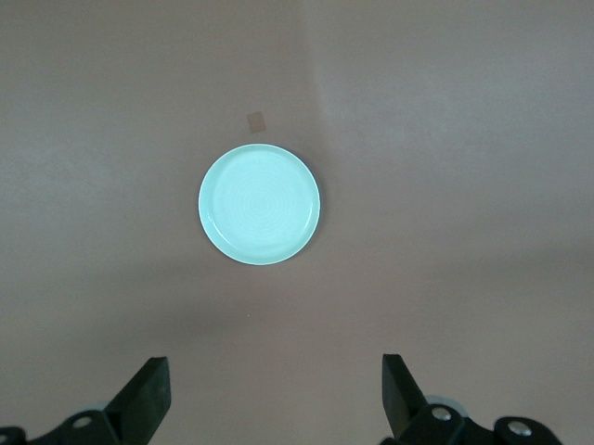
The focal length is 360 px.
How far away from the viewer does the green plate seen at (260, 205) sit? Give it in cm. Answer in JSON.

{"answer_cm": 56}

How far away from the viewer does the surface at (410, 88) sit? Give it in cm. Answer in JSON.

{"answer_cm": 54}

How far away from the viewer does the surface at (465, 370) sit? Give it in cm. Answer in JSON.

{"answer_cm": 60}

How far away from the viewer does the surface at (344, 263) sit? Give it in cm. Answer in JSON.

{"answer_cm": 58}

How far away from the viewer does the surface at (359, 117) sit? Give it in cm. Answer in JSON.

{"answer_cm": 55}

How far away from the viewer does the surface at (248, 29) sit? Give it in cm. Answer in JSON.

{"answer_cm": 53}

